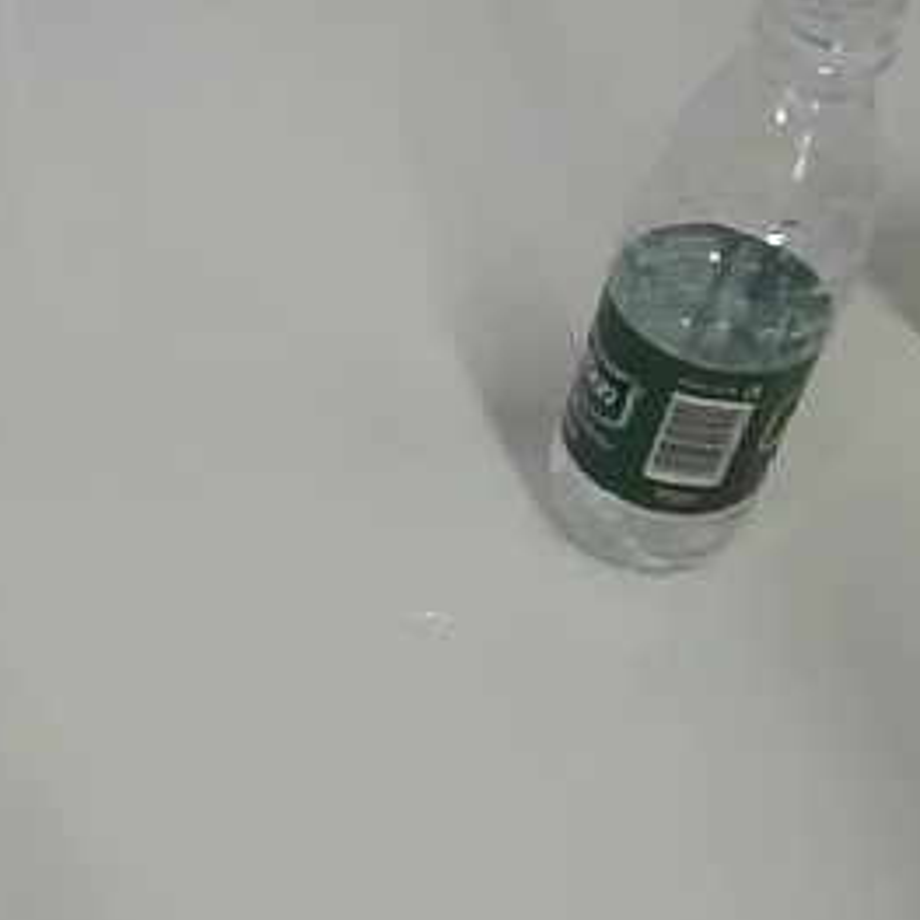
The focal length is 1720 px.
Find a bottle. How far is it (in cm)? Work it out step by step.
Pixel: (750, 225)
Endpoints: (639, 205), (843, 296)
Span in pixels = √((843 - 639)² + (296 - 205)²) = 223 px
Real span ≈ 5.1 cm
Distance from the camera = focal length · real span / span in pixels = 1720 · 5.1 / 223 = 39.3 cm
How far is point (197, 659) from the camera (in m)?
0.429
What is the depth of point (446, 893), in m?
0.396
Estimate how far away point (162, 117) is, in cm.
56.6
